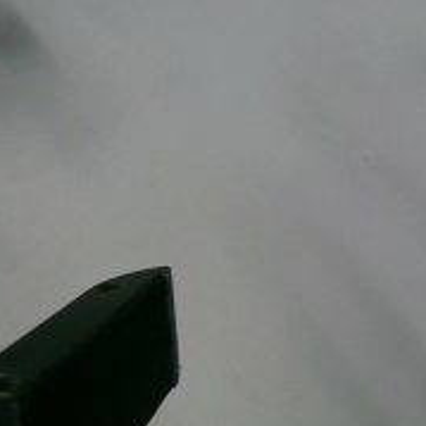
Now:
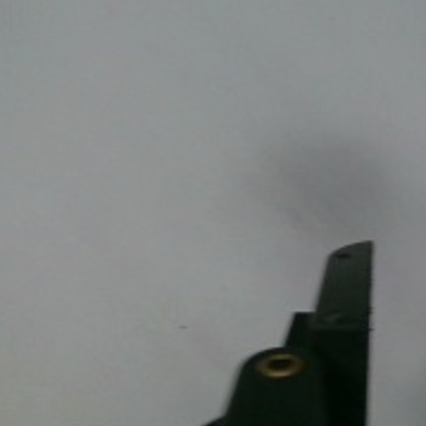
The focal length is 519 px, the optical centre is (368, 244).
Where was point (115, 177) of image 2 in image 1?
[319, 55]
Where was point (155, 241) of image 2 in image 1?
[348, 99]
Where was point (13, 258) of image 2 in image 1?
[244, 106]
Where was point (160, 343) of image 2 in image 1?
[348, 169]
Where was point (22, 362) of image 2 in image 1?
[247, 174]
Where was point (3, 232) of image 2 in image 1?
[238, 89]
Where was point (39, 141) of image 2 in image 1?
[265, 31]
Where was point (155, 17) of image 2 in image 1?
out of view
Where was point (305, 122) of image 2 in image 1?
out of view
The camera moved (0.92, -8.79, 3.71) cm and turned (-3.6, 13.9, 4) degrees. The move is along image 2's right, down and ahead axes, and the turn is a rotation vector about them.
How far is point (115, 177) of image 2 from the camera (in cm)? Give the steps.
Same point in image 1: (319, 55)
Lens distortion: small
Without the rotation = (319, 55) rotated by (3.6, -13.9, -4) degrees = (167, 13)
Disparity in y = 13 − 177 = -164 px
Pixels from centre = 13 − 244 = -231 px
Depth = (focal length × move down − pixels from centre × move ahead) / disparity = (519 × (-8.79) − (-231) × 3.71) / (-164) = (-4562.01 − (-857.01)) / (-164) = -3705 / (-164) = 22.6 cm
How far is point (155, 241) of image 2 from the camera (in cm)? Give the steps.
Same point in image 1: (348, 99)
Lens distortion: small
Without the rotation = (348, 99) rotated by (3.6, -13.9, -4) degrees = (204, 62)
Disparity in y = 62 − 241 = -179 px
Pixels from centre = 62 − 244 = -182 px
Depth = (focal length × move down − pixels from centre × move ahead) / disparity = (519 × (-8.79) − (-182) × 3.71) / (-179) = (-4562.01 − (-675.22)) / (-179) = -3886.79 / (-179) = 21.7 cm
